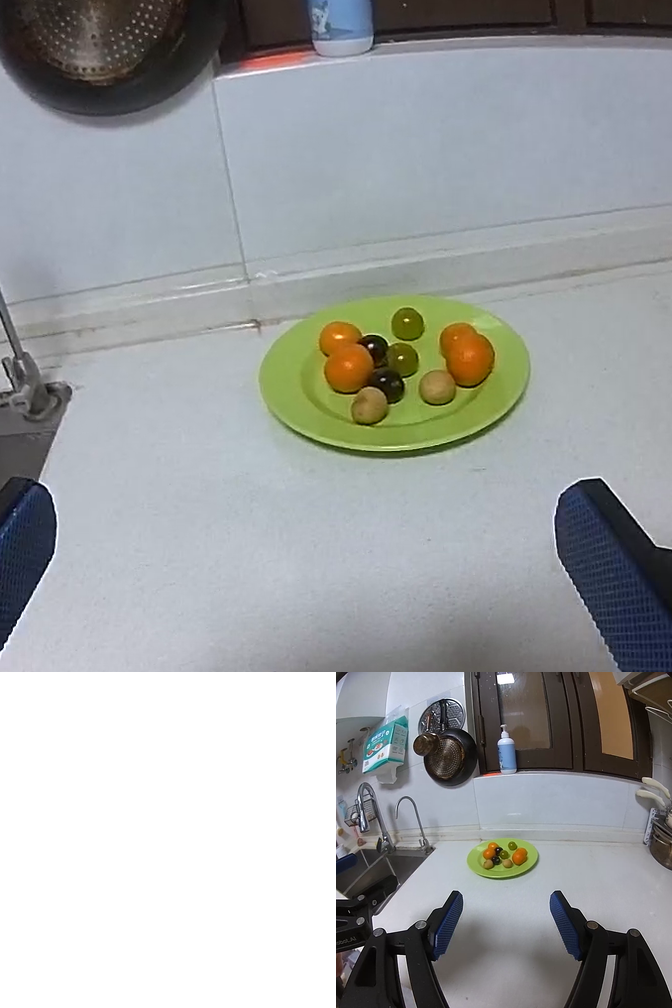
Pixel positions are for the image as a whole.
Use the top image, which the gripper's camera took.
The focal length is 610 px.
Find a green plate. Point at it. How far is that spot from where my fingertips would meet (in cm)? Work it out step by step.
Where the fingertips would meet: at (303, 469), depth: about 13.1 cm
Green plate: at (486, 421), depth: about 40.5 cm
Ahead = object depth - fingertip depth = 40.5 - 13.1 = 27.4 cm
Right of the fingertips: about 12.7 cm
Down from the fingertips: about 4.3 cm
Straight-line distance = sqrt(ahead^2 + right^2 + down^2) = sqrt(27.4^2 + 12.7^2 + 4.3^2) = 30.5 cm
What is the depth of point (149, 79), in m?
0.480
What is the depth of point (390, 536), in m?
0.351
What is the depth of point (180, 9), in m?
0.443
